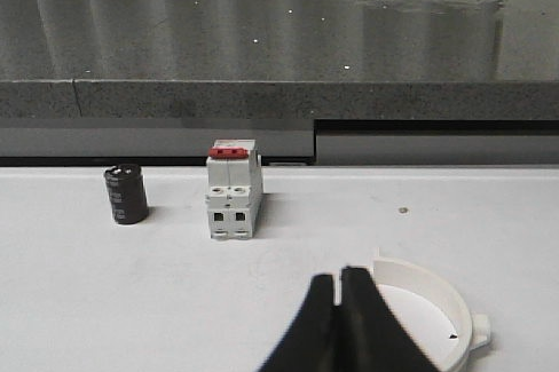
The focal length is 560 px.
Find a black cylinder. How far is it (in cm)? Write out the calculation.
Location: (125, 192)
Edge pixels: (120, 163), (132, 223)
Size in the image = √((132 - 120)² + (223 - 163)²) = 61 px
Real size ≈ 5.3 cm
Distance from the camera = focal length × real size / size in the image = 560 × 5.3 / 61 = 48.7 cm
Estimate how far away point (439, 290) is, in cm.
39.2
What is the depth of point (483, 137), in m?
0.579
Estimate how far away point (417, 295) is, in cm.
40.6
